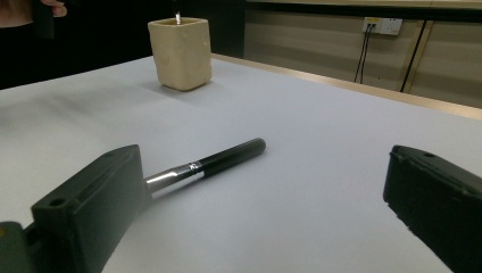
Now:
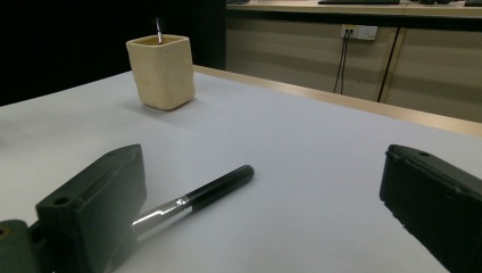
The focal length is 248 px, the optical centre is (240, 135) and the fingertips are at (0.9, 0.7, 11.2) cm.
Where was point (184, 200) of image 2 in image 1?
[197, 165]
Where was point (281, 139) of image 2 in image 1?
[294, 118]
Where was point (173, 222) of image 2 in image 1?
[185, 184]
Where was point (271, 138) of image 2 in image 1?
[284, 117]
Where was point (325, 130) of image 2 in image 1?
[340, 112]
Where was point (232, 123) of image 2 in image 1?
[247, 103]
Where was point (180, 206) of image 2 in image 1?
[192, 170]
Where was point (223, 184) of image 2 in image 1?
[234, 154]
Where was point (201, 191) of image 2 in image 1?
[214, 158]
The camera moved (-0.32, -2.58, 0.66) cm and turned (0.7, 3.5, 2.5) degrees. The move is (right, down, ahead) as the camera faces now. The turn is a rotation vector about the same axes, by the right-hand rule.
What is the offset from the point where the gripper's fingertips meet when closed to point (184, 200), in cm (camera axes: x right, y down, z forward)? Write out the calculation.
In image 1: (197, 165)
Lens distortion: small
Corrected for the turn = (197, 165) rotated by (-0.7, -3.5, -2.5) degrees = (183, 171)
Shift in y = 171 - 200 = -29 px
Pixels from centre = 171 - 135 = 36 px
Depth = (focal length * move down - pixels from centre * move ahead) / shift = (248 * (-2.58) - 36 * 0.66) / (-29) = (-639.84 - 23.76) / (-29) = -663.6 / (-29) = 22.9 cm
Right of the camera = (x - centre x) * depth / focal length = (184 - 240) * 22.9 / 248 = -5.2 cm
Down from the camera = (y - centre y) * depth / focal length = (200 - 135) * 22.9 / 248 = 6.0 cm
From the fingertips = (right, down, depth) - fingertips = (-5.2, 6.0, 22.9) - (0.9, 0.7, 11.2) = (-6.1, 5.3, 11.7) cm
Between the fingers? no
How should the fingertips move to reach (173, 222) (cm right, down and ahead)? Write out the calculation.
In image 1: (185, 184)
Lens distortion: small
Corrected for the turn = (185, 184) rotated by (-0.7, -3.5, -2.5) degrees = (171, 191)
Shift in y = 191 - 222 = -31 px
Pixels from centre = 191 - 135 = 56 px
Depth = (focal length * move down - pixels from centre * move ahead) / shift = (248 * (-2.58) - 56 * 0.66) / (-31) = (-639.84 - 36.96) / (-31) = -676.8 / (-31) = 21.8 cm
Right of the camera = (x - centre x) * depth / focal length = (173 - 240) * 21.8 / 248 = -5.9 cm
Down from the camera = (y - centre y) * depth / focal length = (222 - 135) * 21.8 / 248 = 7.6 cm
From the fingertips = (right, down, depth) - fingertips = (-5.9, 7.6, 21.8) - (0.9, 0.7, 11.2) = (-6.8, 6.9, 10.6) cm
Between the fingers? no
